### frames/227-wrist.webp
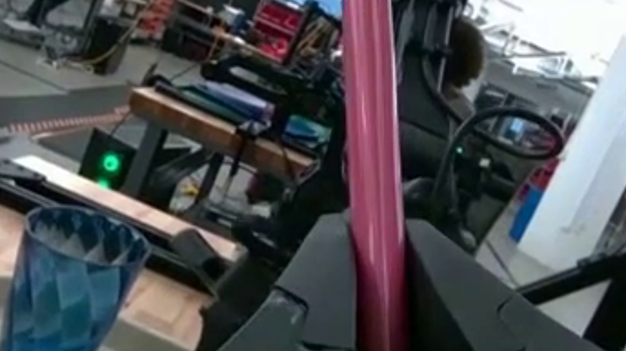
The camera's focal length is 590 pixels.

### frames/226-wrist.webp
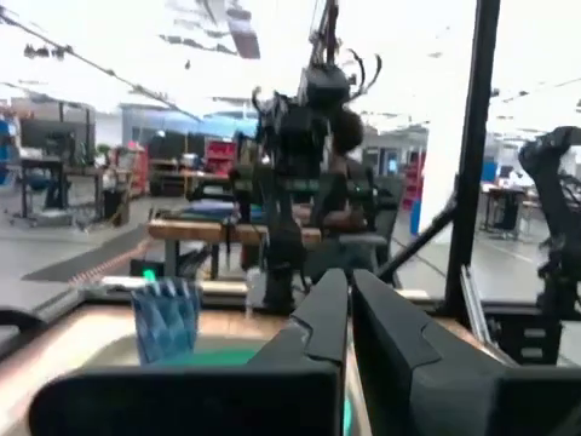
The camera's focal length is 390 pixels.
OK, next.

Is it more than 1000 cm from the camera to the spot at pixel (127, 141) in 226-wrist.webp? no
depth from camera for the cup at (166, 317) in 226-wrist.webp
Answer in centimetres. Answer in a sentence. The range from the camera to the cup at (166, 317) in 226-wrist.webp is 50 cm.
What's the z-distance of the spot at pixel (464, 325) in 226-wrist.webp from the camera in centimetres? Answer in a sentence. From the lens, the spot at pixel (464, 325) in 226-wrist.webp is about 75 cm away.
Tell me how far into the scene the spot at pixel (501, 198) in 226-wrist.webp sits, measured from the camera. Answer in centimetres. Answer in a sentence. The spot at pixel (501, 198) in 226-wrist.webp lies at roughly 555 cm from the camera.
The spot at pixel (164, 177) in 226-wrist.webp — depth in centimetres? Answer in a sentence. The distance between the lens and the spot at pixel (164, 177) in 226-wrist.webp is 559 cm.
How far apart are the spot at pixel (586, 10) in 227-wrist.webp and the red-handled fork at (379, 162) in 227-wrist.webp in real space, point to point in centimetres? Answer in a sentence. A string stretched from the spot at pixel (586, 10) in 227-wrist.webp to the red-handled fork at (379, 162) in 227-wrist.webp would measure 556 cm.
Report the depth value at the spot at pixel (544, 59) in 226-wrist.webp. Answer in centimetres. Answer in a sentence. Relative to the camera, the spot at pixel (544, 59) in 226-wrist.webp sits at a depth of 429 cm.
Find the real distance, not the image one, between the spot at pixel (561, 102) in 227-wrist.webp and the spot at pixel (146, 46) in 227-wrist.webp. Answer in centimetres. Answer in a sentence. The spot at pixel (561, 102) in 227-wrist.webp and the spot at pixel (146, 46) in 227-wrist.webp sit about 387 cm from each other.
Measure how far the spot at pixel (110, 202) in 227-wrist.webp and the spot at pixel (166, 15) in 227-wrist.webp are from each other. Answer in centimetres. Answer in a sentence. Taking depth into account, the spot at pixel (110, 202) in 227-wrist.webp and the spot at pixel (166, 15) in 227-wrist.webp are 499 cm apart.
